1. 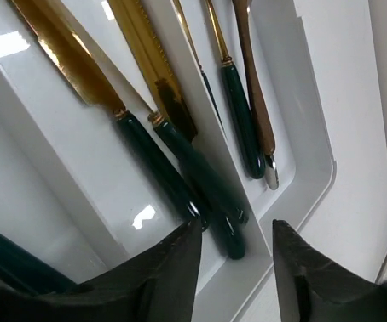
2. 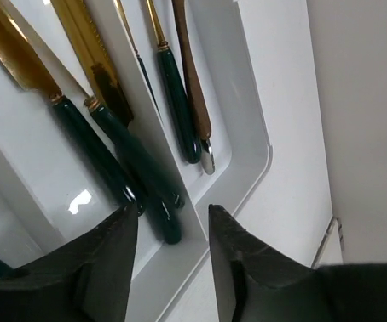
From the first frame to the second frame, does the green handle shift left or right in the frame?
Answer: left
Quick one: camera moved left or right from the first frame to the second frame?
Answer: right
